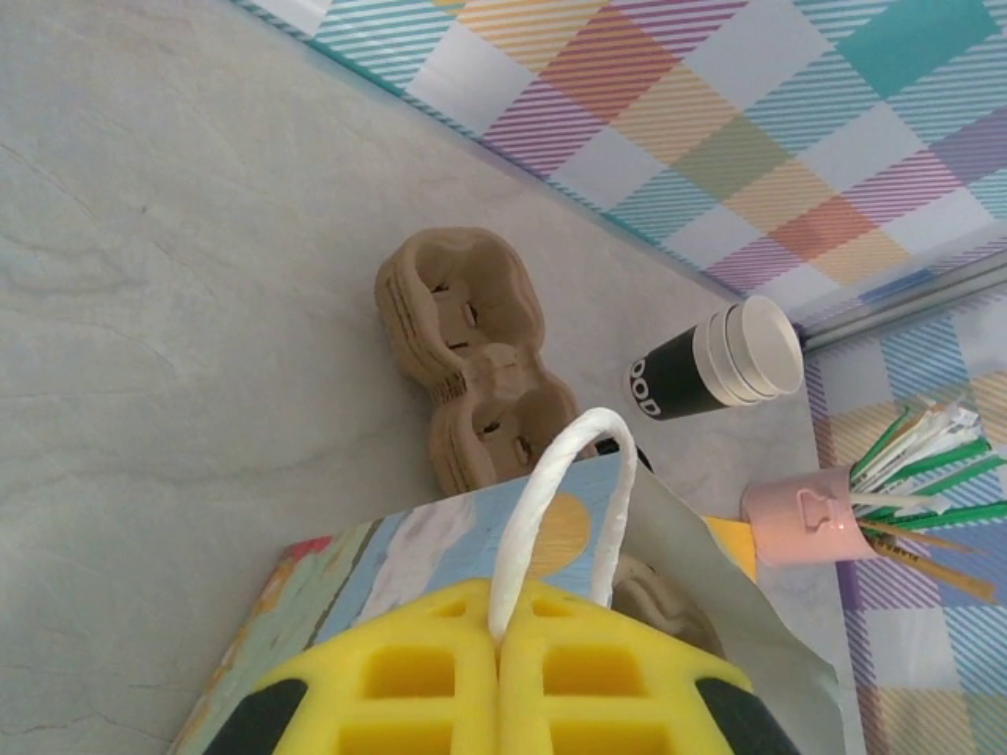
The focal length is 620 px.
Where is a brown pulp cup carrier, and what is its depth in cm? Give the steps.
Position in the image: (460, 310)
Endpoints: (410, 375), (543, 328)
Apparent size = sqrt((543 - 410)**2 + (375 - 328)**2) = 141 px
Real size ~ 10.2 cm
Distance = focal length * real size / apparent size = 620 * 10.2 / 141 = 44.9 cm
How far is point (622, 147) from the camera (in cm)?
61.8
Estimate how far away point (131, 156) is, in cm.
38.9
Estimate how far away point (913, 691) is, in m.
0.712
